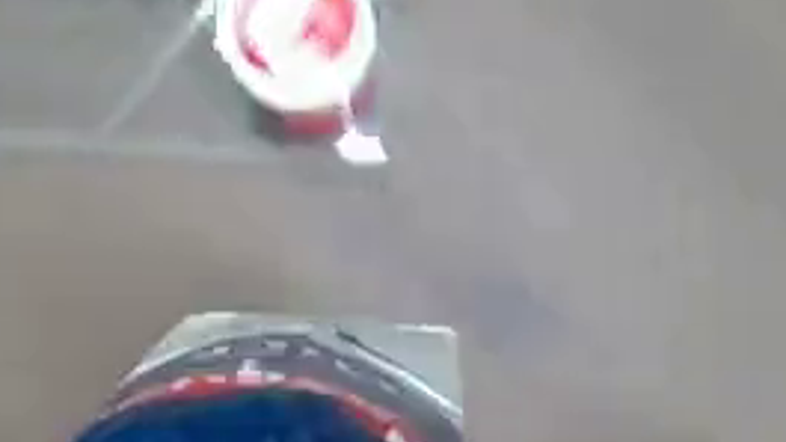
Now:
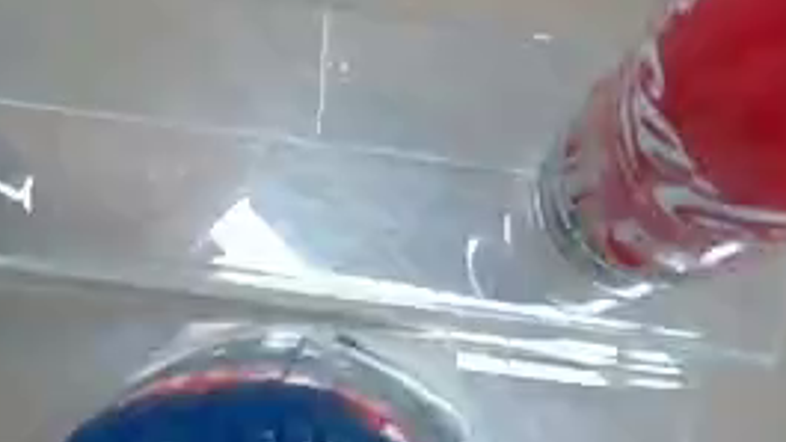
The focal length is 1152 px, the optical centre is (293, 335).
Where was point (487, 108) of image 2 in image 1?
out of view
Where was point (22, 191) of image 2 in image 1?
out of view
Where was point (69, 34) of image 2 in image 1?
out of view
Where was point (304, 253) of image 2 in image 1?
out of view
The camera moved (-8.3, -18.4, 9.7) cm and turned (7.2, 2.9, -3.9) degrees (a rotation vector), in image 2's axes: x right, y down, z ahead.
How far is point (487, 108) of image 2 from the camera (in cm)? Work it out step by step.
In image 1: out of view, so can't triangulate
Depth ≈ 28.9 cm
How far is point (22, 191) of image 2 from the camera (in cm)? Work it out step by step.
In image 1: out of view, so can't triangulate
Depth ≈ 29.0 cm
